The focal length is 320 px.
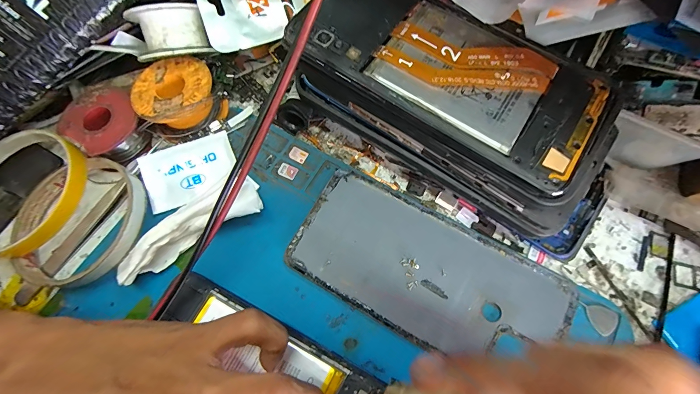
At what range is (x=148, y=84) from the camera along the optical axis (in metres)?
0.21

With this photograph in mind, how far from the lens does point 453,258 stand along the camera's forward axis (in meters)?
0.19

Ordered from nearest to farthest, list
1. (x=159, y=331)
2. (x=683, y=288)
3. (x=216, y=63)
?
(x=159, y=331) < (x=683, y=288) < (x=216, y=63)

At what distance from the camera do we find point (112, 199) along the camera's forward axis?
211 millimetres

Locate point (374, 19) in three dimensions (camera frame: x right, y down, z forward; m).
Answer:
(0.013, -0.093, 0.167)

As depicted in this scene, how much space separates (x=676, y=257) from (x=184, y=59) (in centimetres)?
33.5

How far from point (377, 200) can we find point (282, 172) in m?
0.07

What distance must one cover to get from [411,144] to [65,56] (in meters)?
0.22

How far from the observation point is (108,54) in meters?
0.23

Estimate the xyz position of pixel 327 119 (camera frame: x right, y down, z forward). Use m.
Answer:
(-0.016, -0.056, 0.230)

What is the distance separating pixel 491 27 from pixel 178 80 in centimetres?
19.7

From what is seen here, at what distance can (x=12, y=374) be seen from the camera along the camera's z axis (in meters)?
0.13

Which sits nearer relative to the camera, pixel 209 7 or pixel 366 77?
pixel 366 77

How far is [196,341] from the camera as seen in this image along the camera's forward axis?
5.55 inches

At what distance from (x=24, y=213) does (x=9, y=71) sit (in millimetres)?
89

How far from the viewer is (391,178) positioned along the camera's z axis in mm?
213

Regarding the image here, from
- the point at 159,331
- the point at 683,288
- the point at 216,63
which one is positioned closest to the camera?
the point at 159,331

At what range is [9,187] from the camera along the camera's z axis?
223 millimetres

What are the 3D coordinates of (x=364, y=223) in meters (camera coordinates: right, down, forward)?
(0.009, 0.017, 0.200)

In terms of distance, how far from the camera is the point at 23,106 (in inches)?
8.07

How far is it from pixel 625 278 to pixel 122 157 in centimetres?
32.6

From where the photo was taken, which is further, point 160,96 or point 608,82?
point 160,96
